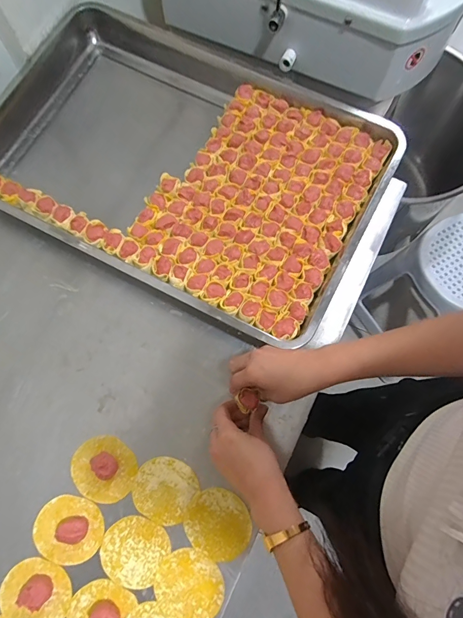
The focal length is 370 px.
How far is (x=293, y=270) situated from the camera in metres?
0.53

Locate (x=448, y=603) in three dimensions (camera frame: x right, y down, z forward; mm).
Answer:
(104, 142, 160)

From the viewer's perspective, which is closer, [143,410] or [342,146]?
[143,410]

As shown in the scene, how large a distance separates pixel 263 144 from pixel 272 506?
1.706 feet

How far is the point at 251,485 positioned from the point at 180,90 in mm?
659

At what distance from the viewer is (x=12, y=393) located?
49.5cm

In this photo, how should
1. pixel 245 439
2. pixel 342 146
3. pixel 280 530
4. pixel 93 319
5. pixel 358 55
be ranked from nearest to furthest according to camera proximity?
pixel 280 530
pixel 245 439
pixel 93 319
pixel 342 146
pixel 358 55

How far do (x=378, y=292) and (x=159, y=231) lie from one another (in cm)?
92.1

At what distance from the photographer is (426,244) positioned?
0.97 meters

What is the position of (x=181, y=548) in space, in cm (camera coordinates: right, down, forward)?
(-6.3, 30.2, 42.5)

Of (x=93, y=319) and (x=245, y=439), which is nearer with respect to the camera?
(x=245, y=439)

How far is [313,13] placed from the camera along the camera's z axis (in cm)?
66.5

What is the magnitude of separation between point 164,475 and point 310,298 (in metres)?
0.31

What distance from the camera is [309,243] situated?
0.55 metres

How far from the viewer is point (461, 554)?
0.554ft

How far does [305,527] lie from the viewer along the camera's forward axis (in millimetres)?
354

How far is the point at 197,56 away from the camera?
0.67 metres

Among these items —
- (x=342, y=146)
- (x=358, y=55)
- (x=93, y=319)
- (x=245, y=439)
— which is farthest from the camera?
(x=358, y=55)

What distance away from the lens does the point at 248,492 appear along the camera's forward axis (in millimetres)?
391

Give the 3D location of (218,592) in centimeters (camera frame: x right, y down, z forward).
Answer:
(-1.6, 34.8, 40.9)

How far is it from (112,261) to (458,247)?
2.874ft

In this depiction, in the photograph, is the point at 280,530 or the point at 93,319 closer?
the point at 280,530

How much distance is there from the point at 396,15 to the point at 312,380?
591 millimetres
